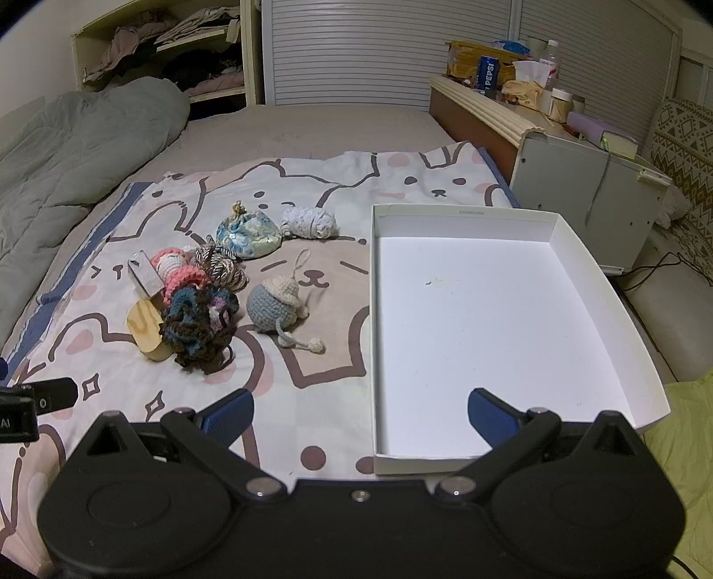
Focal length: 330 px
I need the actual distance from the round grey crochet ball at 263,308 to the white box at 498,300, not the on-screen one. 0.252 m.
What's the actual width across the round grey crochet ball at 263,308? 0.050 m.
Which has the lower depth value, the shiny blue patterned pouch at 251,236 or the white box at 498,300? The white box.
